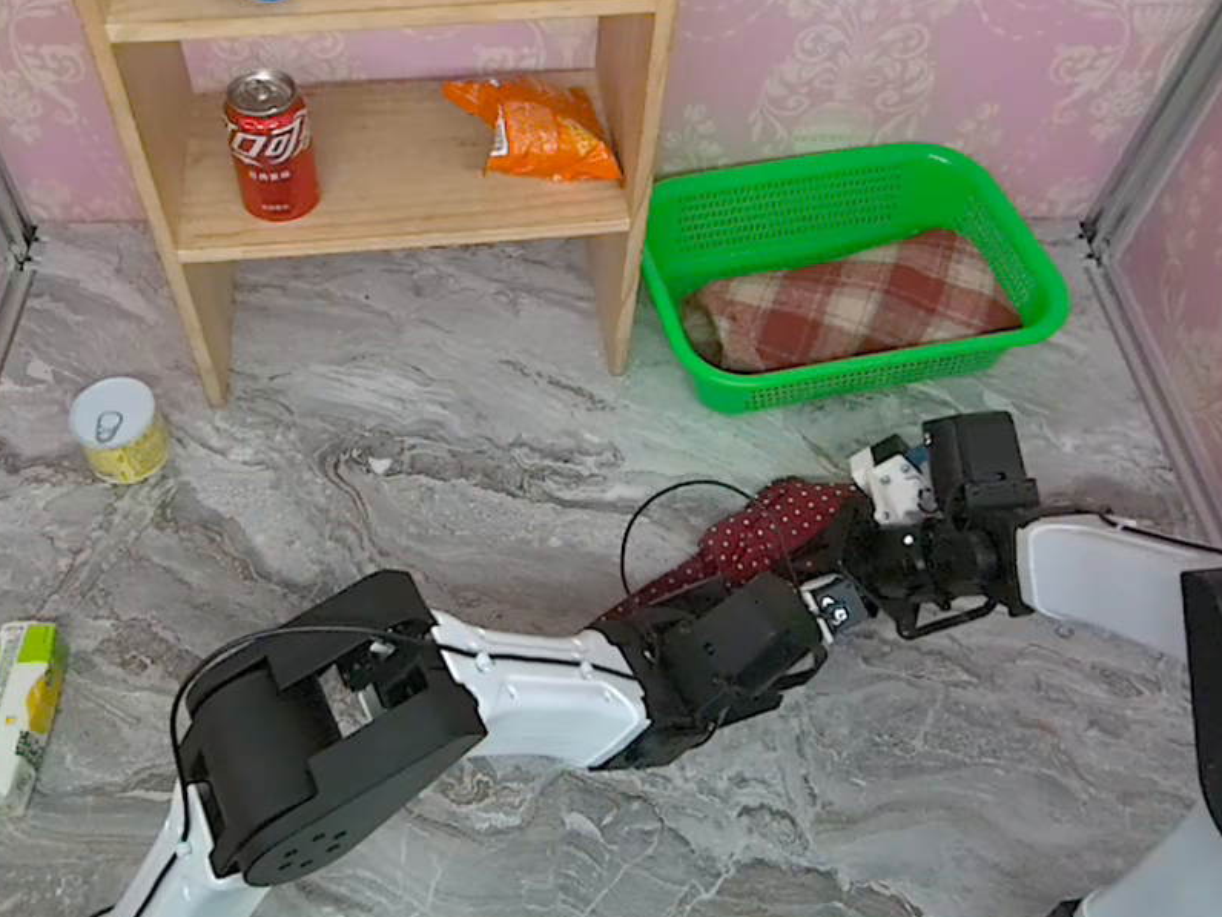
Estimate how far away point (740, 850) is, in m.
0.83
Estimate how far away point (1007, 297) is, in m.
1.09
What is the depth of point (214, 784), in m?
0.52
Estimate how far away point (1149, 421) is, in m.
1.08
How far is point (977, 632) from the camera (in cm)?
94.2
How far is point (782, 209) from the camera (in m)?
1.18
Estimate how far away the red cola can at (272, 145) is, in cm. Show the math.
Actual size ≈ 12.1 cm
Edges: (258, 70), (285, 220)
Size in the image = √((285 − 258)² + (220 − 70)²) = 152 px
Focal length ≈ 1140 px
Depth = focal length × actual size ÷ size in the image = 1140 × 12.1 ÷ 152 = 90.8 cm
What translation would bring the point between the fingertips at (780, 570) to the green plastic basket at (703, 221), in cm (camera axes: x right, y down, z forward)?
-2.4, -31.2, 22.5
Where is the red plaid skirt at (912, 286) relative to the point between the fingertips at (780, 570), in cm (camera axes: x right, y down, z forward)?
15.5, -24.1, 12.6
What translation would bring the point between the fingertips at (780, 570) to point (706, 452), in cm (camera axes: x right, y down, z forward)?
-4.3, -8.8, 10.3
